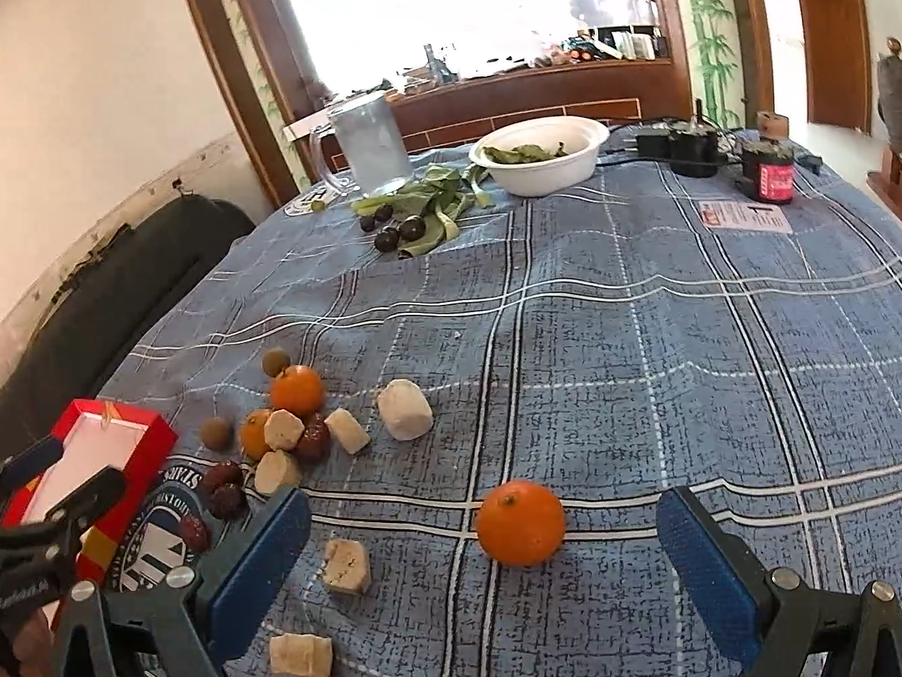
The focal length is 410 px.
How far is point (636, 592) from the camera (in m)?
0.129
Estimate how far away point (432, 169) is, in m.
0.464
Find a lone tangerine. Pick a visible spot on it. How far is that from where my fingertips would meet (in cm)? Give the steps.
Where the fingertips would meet: at (485, 488), depth ≈ 12.9 cm
Lone tangerine: at (521, 531), depth ≈ 13.7 cm
Forward = object depth − fingertip depth = 13.7 − 12.9 = 0.8 cm
Right of the fingertips ≈ 1.3 cm
Down from the fingertips ≈ 1.8 cm
Straight-line distance = √(forward² + right² + down²) = √(0.8² + 1.3² + 1.8²) = 2.4 cm
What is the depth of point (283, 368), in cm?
27.7
